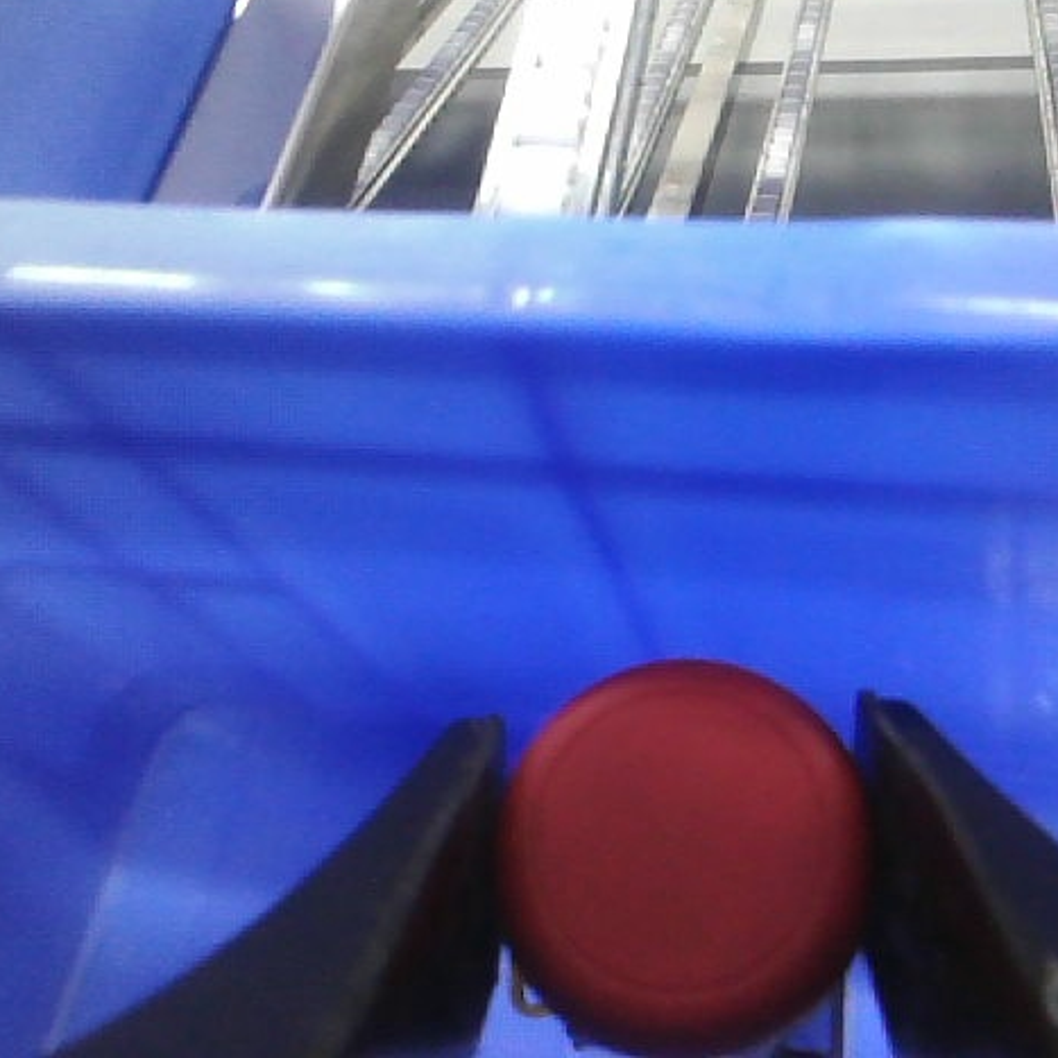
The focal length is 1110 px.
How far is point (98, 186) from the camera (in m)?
0.327
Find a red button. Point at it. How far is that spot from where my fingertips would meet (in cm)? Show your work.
Where the fingertips would meet: at (681, 792), depth ≈ 11.7 cm
Red button: at (683, 837), depth ≈ 9.6 cm
Forward = object depth - fingertip depth = 9.6 - 11.7 = -2.1 cm
Right of the fingertips ≈ 0.0 cm
Down from the fingertips ≈ -0.2 cm
Straight-line distance = sqrt(forward^2 + right^2 + down^2) = sqrt((-2.1)^2 + 0.0^2 + (-0.2)^2) = 2.1 cm
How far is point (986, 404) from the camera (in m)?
0.111
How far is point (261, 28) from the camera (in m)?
0.396
